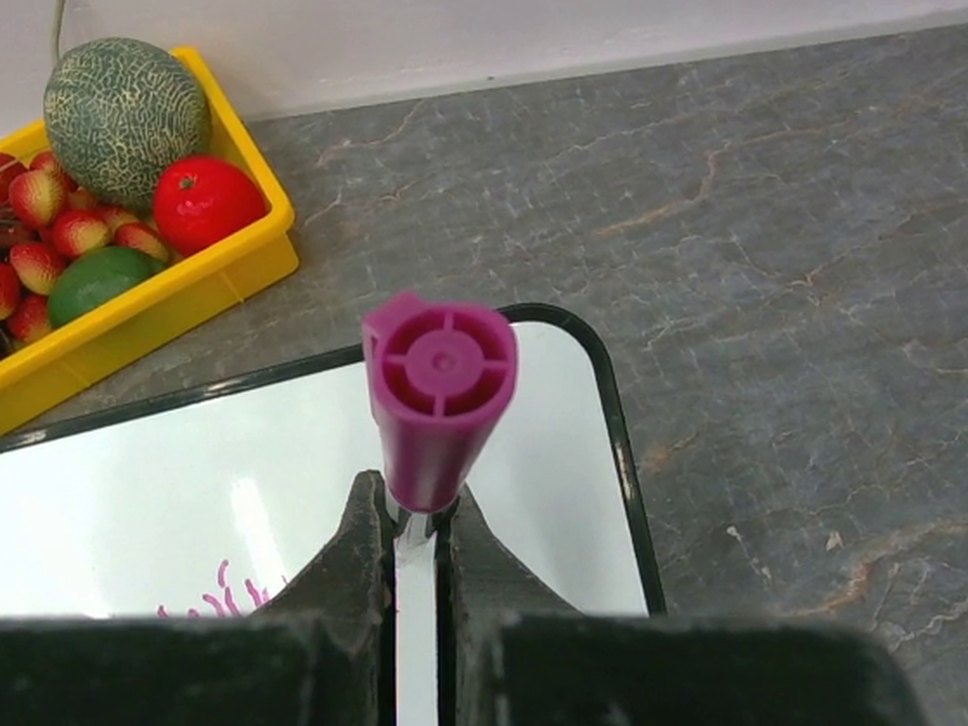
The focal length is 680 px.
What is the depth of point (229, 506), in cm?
22.8
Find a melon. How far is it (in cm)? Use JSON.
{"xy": [125, 110], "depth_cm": 46.6}
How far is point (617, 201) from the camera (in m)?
0.474
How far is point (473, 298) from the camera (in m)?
0.460
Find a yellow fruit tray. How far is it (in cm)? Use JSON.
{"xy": [206, 283], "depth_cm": 45.9}
